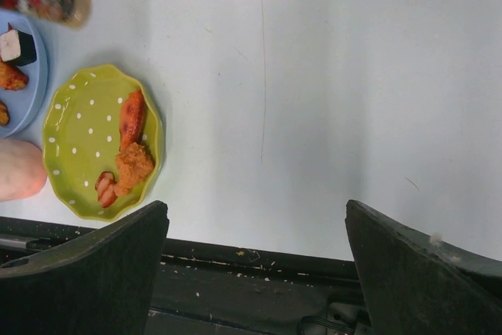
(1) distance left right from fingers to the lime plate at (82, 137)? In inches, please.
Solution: About 9.3 inches to the left, I think.
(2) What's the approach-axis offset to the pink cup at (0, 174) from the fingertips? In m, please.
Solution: 0.158 meters ahead.
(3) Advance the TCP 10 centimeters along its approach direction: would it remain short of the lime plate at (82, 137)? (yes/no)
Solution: yes
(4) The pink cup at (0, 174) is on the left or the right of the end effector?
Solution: Left!
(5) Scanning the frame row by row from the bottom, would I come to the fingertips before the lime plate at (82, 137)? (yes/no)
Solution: Yes.
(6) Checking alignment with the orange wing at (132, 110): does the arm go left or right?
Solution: Going by the photo, left.
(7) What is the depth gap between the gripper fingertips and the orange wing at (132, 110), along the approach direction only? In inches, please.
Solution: 7.6 inches in the pointing direction.
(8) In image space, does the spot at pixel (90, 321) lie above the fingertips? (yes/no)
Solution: No.
